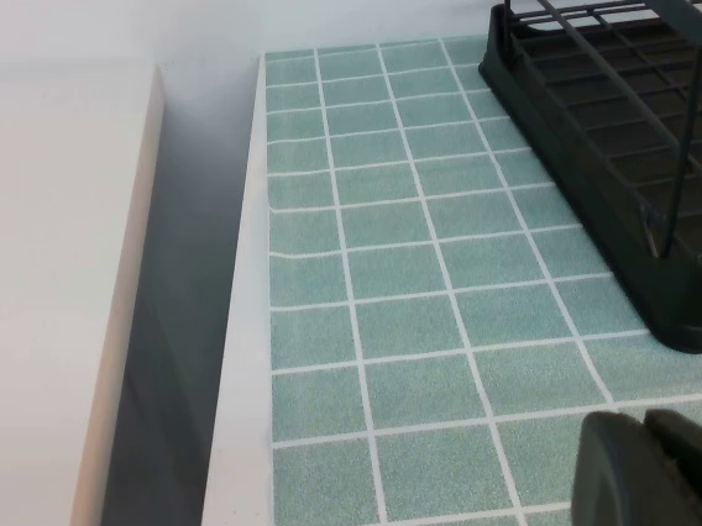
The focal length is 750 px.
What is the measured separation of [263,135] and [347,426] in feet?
0.822

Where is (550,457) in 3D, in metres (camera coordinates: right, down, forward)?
(0.079, 0.077, 0.299)

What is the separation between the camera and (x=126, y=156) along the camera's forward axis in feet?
1.675

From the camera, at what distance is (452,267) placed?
1.284 ft

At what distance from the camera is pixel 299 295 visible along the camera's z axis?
1.256 ft

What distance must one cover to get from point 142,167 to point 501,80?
0.821 feet

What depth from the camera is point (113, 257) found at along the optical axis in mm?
429

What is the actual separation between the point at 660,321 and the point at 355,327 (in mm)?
138

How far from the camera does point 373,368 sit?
34.1cm

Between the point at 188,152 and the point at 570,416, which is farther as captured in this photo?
the point at 188,152

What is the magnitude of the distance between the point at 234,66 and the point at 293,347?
32.1 centimetres

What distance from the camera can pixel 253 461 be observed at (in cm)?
30.7

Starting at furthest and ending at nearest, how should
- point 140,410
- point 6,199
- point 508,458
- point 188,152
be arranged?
1. point 140,410
2. point 188,152
3. point 6,199
4. point 508,458

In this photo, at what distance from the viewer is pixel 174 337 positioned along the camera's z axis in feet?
2.525

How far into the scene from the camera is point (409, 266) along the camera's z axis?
0.395 metres

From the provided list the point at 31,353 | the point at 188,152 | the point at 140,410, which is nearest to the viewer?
the point at 31,353

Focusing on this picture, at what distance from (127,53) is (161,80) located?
3.2 centimetres

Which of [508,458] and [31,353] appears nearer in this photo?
[508,458]

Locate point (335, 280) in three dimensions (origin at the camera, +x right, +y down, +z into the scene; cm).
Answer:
(-0.8, 0.9, 39.0)

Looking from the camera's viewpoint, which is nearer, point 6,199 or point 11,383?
point 11,383

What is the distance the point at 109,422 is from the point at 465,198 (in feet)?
0.749

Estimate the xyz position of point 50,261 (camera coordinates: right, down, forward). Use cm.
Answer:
(-16.9, -0.1, 42.6)

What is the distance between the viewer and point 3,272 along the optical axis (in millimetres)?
421
